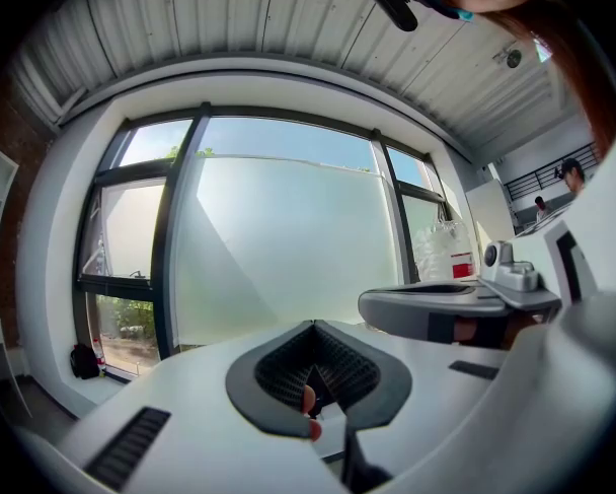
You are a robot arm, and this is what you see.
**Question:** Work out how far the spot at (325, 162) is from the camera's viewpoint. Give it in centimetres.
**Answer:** 115.6

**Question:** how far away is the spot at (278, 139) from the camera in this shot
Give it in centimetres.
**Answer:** 108.7

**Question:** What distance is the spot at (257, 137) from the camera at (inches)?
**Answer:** 41.1

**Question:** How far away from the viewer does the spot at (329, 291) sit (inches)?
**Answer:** 38.0

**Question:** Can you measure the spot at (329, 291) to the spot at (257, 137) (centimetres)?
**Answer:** 129.4

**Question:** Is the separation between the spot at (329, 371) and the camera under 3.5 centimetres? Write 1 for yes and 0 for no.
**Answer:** 0

